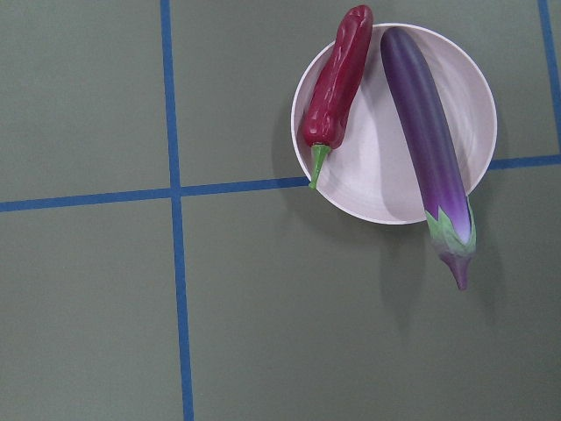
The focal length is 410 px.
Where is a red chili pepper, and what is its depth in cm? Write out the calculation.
Location: (324, 126)
Edge pixels: (313, 89), (351, 100)
Span in pixels = sqrt((351 - 313)^2 + (100 - 89)^2) = 40 px
True span: about 3.8 cm
Distance from the camera = focal length * true span / span in pixels = 410 * 3.8 / 40 = 39.0 cm
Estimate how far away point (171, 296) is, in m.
0.409
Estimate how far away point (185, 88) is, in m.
0.427
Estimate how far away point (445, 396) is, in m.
0.396
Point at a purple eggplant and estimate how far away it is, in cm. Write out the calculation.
Location: (414, 91)
Edge pixels: (396, 27), (467, 278)
Span in pixels = sqrt((467 - 396)^2 + (278 - 27)^2) = 261 px
True span: about 24.4 cm
Distance from the camera = focal length * true span / span in pixels = 410 * 24.4 / 261 = 38.3 cm
